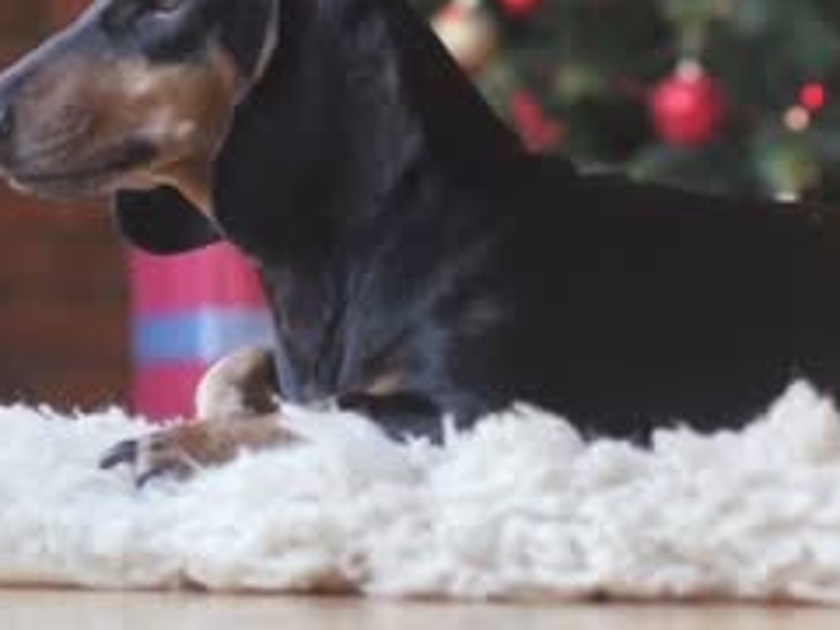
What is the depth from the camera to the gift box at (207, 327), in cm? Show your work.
Opposite edges: (184, 253), (184, 416)
Actual span across the view ≈ 11.8 cm
Span in pixels = 416 - 253 = 163 px
Focal length ≈ 3190 px
Distance from the camera = focal length · actual span / span in pixels = 3190 · 11.8 / 163 = 230.9 cm
